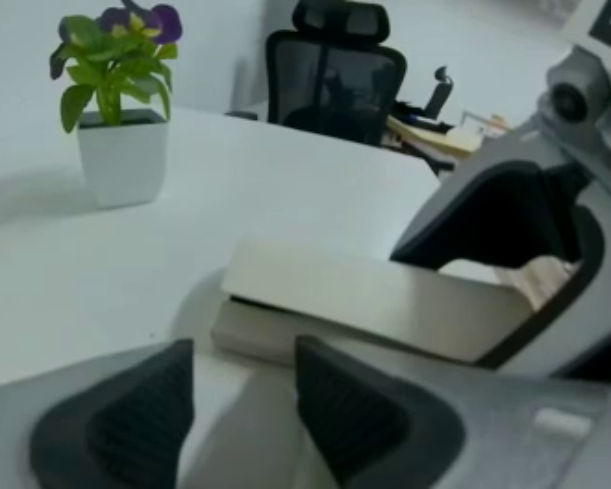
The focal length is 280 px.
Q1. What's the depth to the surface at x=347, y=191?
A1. 11.6 inches

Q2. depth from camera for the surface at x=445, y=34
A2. 121.6 inches

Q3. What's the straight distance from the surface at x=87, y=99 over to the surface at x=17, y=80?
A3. 11.5 inches

